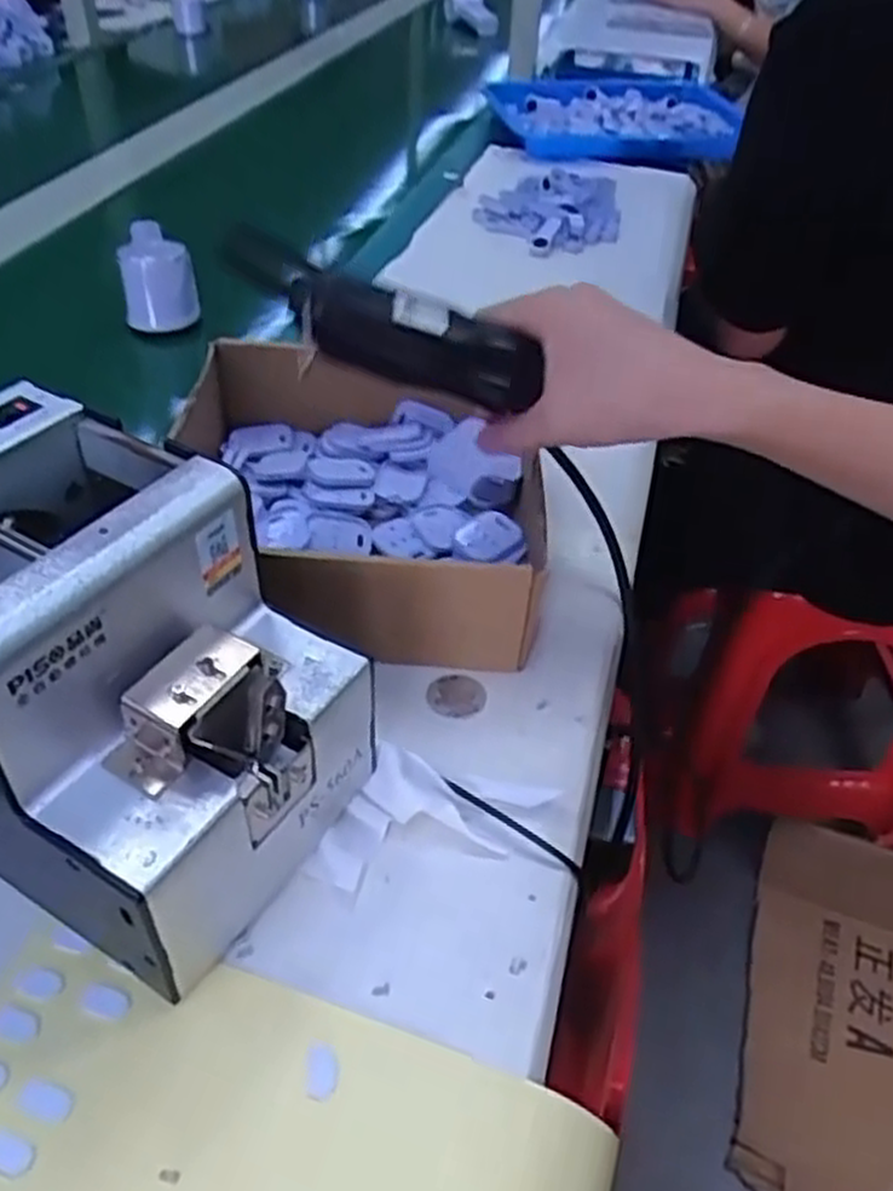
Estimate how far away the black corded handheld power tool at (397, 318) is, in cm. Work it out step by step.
Opposite edges: (223, 252), (545, 379)
Physical size across the line of sight ≈ 16.0 cm
Size in pixels = √((545 − 223)² + (379 − 252)²) = 346 px
Focal length ≈ 910 px
Distance from the camera = focal length × physical size / size in pixels = 910 × 16.0 / 346 = 42.1 cm
